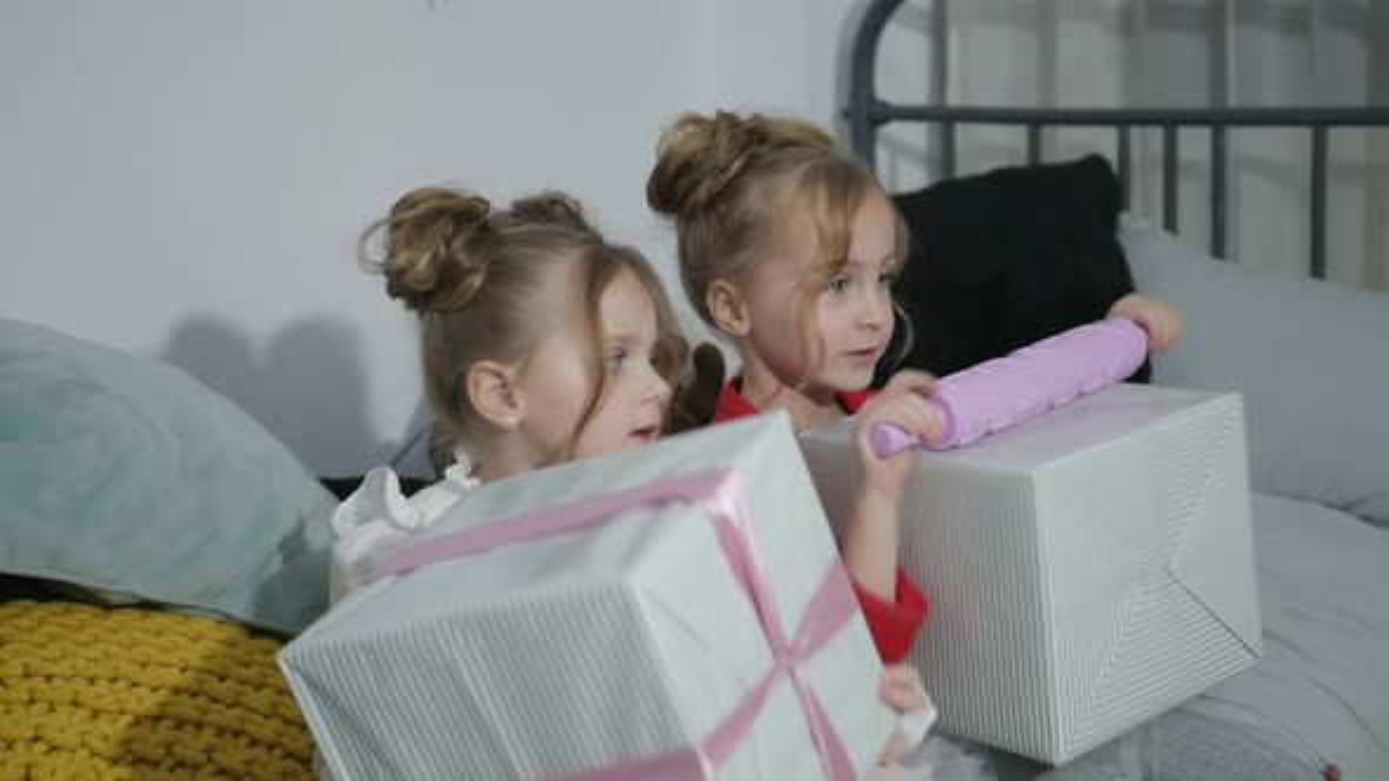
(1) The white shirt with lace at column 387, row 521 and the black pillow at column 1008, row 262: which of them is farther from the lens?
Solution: The black pillow.
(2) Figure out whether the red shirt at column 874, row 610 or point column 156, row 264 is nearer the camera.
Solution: The red shirt at column 874, row 610.
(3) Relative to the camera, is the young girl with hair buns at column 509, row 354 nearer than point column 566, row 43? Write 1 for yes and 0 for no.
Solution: 1
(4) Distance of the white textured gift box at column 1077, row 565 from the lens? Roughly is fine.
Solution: 1.8 m.
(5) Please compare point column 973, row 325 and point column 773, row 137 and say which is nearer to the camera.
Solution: Point column 773, row 137.
